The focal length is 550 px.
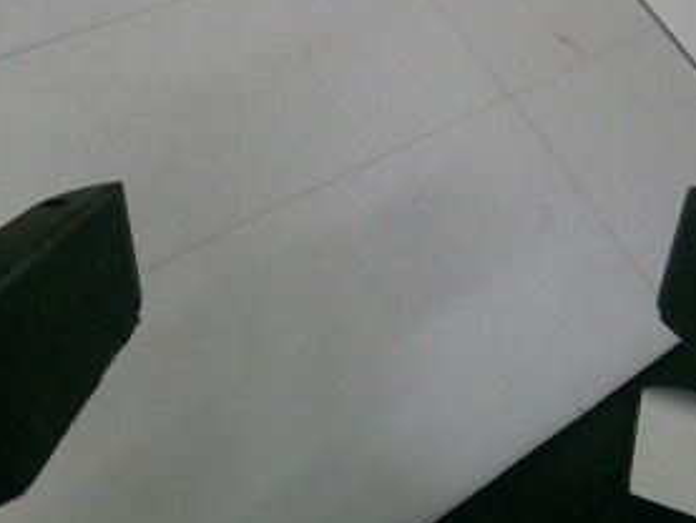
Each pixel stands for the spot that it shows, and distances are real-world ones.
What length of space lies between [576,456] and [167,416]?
121 mm

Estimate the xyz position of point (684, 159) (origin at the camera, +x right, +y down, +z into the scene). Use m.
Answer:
(0.131, -0.040, 0.208)

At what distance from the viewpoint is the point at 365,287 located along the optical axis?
173 millimetres

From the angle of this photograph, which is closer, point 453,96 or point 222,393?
point 222,393

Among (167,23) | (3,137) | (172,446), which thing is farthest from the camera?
(167,23)

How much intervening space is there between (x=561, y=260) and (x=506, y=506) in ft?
0.27

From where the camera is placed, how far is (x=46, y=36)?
188mm

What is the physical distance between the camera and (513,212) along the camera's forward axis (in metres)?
0.19

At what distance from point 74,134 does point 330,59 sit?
92 millimetres

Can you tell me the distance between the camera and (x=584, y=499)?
6.28 inches

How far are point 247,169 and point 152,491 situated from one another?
3.93 inches

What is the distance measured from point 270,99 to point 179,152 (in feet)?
0.12

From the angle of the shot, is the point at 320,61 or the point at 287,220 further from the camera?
the point at 320,61

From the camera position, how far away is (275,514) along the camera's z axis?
0.15 meters

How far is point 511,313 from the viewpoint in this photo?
6.98 inches

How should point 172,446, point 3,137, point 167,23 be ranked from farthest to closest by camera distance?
point 167,23 > point 3,137 > point 172,446

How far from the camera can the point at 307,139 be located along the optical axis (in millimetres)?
189

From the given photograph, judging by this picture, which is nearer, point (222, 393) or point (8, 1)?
point (222, 393)

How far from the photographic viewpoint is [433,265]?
17.9cm

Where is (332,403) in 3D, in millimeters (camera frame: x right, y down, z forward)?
(-4, 41, 160)

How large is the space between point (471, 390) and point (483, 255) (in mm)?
45

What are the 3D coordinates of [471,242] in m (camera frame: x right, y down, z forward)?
(0.042, -0.006, 0.184)

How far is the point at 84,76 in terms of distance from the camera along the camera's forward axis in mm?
185
